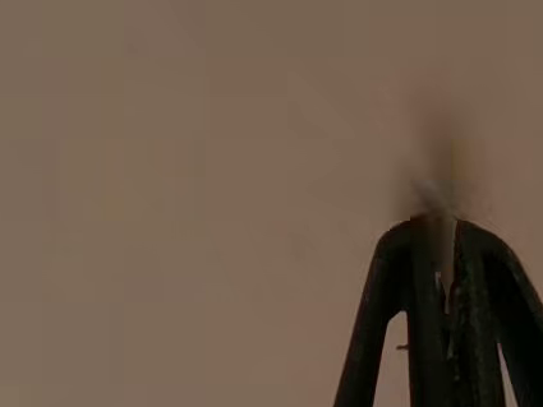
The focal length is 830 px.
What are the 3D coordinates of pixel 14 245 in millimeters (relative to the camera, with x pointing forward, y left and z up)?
(300, 87, -15)

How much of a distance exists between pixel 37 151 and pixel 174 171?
0.168 ft

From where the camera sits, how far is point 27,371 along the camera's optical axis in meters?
0.296

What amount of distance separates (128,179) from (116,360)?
6.1 cm

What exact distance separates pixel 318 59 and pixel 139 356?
0.114 m

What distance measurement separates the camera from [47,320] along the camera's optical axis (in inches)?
11.59

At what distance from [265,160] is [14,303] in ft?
0.338

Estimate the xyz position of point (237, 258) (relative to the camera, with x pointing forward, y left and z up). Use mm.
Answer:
(271, 11, -18)

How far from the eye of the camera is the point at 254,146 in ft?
0.892

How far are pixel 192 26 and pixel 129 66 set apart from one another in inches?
1.00

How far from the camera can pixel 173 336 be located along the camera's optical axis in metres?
0.278

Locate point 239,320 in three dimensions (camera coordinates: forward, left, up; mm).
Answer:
(270, 10, -38)

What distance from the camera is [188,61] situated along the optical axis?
0.923 feet

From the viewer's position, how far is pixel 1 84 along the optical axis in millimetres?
305

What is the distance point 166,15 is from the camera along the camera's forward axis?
285 millimetres

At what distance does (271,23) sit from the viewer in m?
0.273

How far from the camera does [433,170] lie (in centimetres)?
25.0

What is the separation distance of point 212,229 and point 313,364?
55 mm
